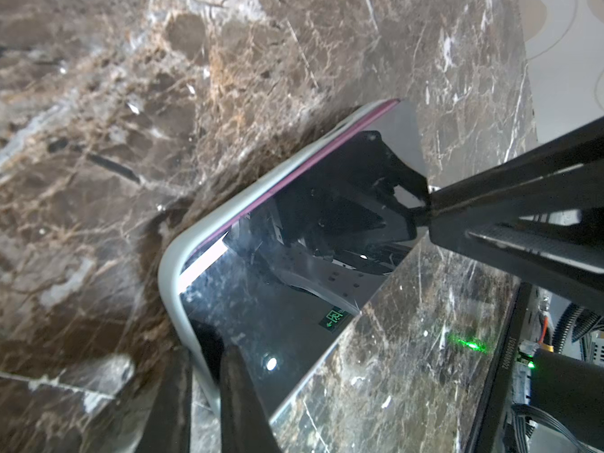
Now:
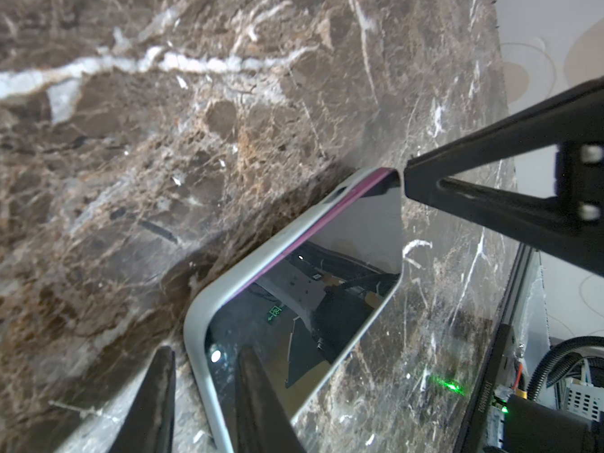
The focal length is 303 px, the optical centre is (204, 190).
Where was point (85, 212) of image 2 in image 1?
[13, 142]
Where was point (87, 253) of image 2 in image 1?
[21, 192]
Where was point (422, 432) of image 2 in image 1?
[443, 392]
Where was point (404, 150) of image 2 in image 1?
[411, 84]
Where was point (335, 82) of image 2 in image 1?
[325, 1]
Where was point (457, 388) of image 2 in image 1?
[479, 346]
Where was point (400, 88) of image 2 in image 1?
[402, 14]
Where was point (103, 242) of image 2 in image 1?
[41, 179]
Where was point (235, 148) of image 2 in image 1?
[206, 72]
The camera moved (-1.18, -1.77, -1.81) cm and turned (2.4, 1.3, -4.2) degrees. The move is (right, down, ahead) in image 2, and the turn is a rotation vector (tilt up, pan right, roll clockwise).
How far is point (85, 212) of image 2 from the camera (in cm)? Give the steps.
In image 1: (13, 142)
Lens distortion: small
Corrected for the turn = (13, 142) rotated by (-2.4, -1.3, 4.2) degrees = (8, 140)
Shift in x = 8 - 85 = -77 px
Pixels from centre = 8 - 204 = -196 px
Depth = (focal length * move right - pixels from centre * move ahead) / shift = (303 * (-1.18) - (-196) * (-1.81)) / (-77) = (-357.54 - 354.76) / (-77) = -712.3 / (-77) = 9.3 cm
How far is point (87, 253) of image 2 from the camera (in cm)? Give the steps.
In image 1: (21, 192)
Lens distortion: small
Corrected for the turn = (21, 192) rotated by (-2.4, -1.3, 4.2) degrees = (11, 191)
Shift in x = 11 - 87 = -76 px
Pixels from centre = 11 - 204 = -193 px
Depth = (focal length * move right - pixels from centre * move ahead) / shift = (303 * (-1.18) - (-193) * (-1.81)) / (-76) = (-357.54 - 349.33) / (-76) = -706.87 / (-76) = 9.3 cm
